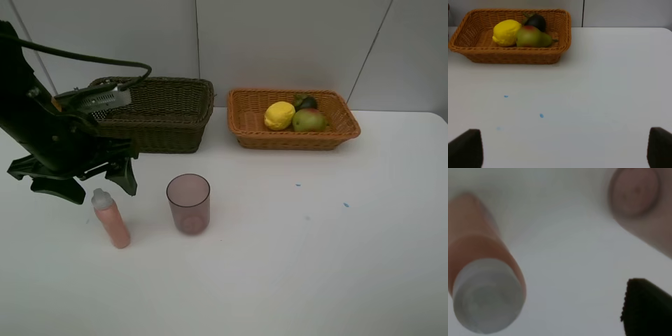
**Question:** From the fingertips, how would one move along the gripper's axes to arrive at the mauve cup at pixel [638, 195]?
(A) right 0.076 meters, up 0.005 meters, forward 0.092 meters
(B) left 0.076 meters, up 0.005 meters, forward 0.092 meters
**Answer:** (A) right 0.076 meters, up 0.005 meters, forward 0.092 meters

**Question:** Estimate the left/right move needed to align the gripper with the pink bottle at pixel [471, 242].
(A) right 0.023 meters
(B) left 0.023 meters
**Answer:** (B) left 0.023 meters

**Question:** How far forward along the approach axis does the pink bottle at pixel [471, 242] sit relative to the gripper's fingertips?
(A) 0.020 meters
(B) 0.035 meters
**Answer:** (A) 0.020 meters

